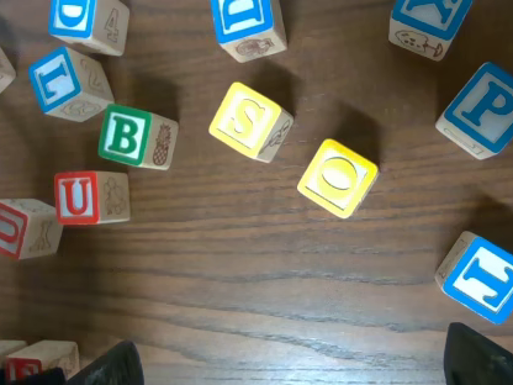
[request] To push the yellow cube at pixel [340, 174] toward the red-lettered wooden cube at pixel [22, 230], should I put my hand on the left or right side of the yellow cube at pixel [340, 174], as seen from the camera?
[reply] Right
[request] To place a cup beside the yellow cube at pixel [340, 174] on the side away from the blue cube at pixel [495, 105], should it go right or left of the yellow cube at pixel [340, 174] in the image?
[reply] Left
[request] To drag a cursor across this photo from the blue cube at pixel [495, 105] to the red-lettered wooden cube at pixel [22, 230], which way would you move the mouse, right or left?
[reply] Left
[request] If a scanner read this picture from top to bottom, which of the blue cube at pixel [495, 105] or the yellow cube at pixel [340, 174] would get scanned first?
[reply] The blue cube
